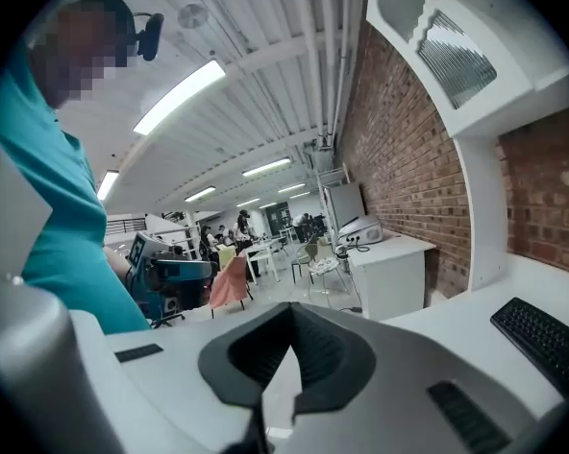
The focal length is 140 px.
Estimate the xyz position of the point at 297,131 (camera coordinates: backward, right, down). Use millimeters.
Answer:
(-2722, 254, -2002)

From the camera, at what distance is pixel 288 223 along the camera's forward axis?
176.99 inches

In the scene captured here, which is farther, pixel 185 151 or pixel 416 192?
pixel 185 151

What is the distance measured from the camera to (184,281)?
0.218 meters

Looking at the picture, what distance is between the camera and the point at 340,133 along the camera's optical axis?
8.065 ft

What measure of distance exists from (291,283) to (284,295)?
1.253ft

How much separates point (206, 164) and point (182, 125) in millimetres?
1407

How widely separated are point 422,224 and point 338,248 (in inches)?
30.50

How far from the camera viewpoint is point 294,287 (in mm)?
2336

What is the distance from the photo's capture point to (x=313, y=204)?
4350mm

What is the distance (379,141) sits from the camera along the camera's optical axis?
3.977 feet

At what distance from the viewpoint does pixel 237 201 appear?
15.334ft

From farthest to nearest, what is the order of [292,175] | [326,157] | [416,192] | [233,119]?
[292,175] > [326,157] > [233,119] > [416,192]

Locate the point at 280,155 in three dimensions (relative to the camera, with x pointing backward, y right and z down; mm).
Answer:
(-3391, -114, -1752)

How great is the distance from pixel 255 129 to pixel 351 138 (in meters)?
1.685

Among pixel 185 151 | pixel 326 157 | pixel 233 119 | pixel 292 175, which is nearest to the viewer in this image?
pixel 233 119

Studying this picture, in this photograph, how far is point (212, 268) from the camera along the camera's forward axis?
0.228m

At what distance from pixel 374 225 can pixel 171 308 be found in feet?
4.638

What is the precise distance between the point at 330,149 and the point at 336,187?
1.295 metres

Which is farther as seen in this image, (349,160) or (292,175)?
(292,175)

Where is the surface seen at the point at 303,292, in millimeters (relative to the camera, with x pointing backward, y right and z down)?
(-2095, 285, 1008)

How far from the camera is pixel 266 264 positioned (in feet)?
12.071
